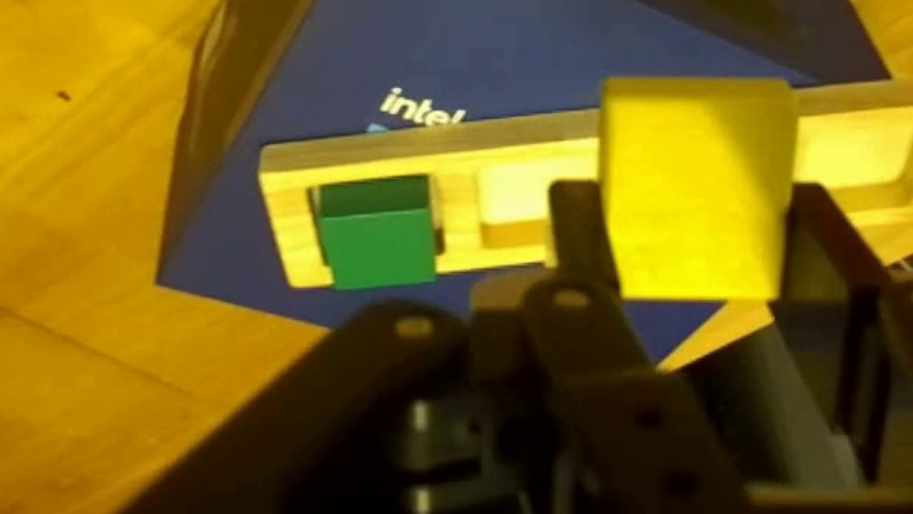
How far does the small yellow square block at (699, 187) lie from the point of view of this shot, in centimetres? roughly 16.1 centimetres
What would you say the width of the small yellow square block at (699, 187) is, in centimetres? roughly 2.8 centimetres
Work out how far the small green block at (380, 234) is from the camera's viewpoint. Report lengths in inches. roughly 12.4 inches
